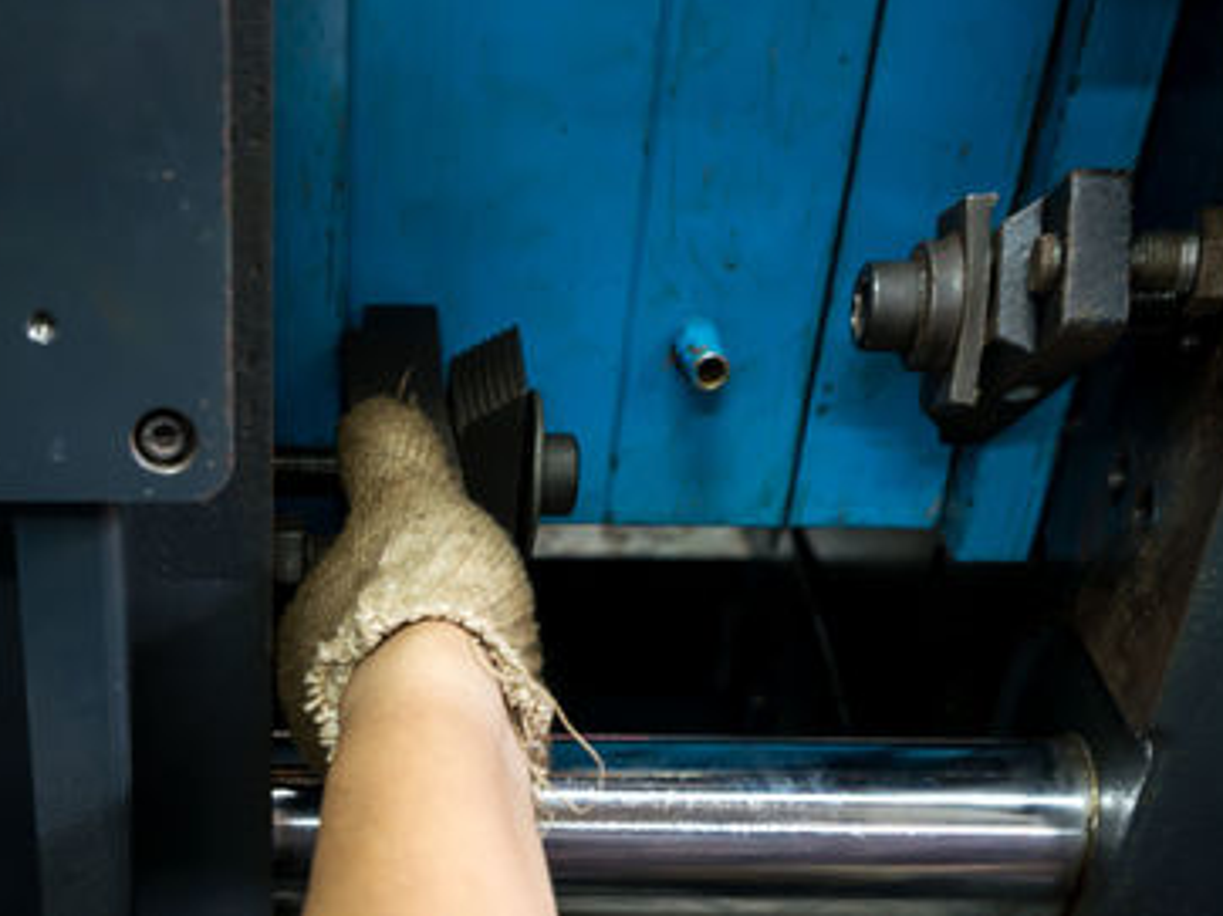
Q1. how far away is the silver cylinder at x=792, y=829 from the camera in this shot
A1. about 70.1 cm

Q2. how far away is the dirty work glove at x=407, y=583 from the camera in this shot
A2. about 55.5 cm

Q3. how far away is the metal nut at x=1217, y=261 from the camera in this shot
A3. about 65.6 cm

